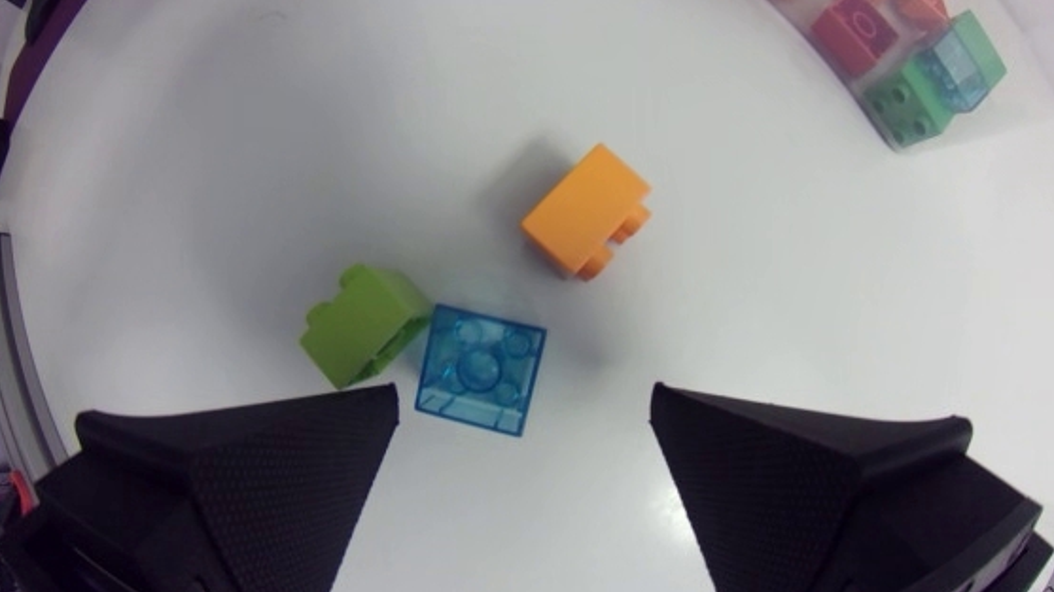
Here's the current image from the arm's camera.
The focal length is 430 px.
Query: Is the translucent blue brick located at (x=485, y=350) more than 2.1 inches wide, edge to edge? Write 1 for yes and 0 for no.
Result: 0
Query: How far are the green brick located at (x=364, y=326) and the translucent blue brick located at (x=485, y=350) from each other?
Result: 1.3 inches
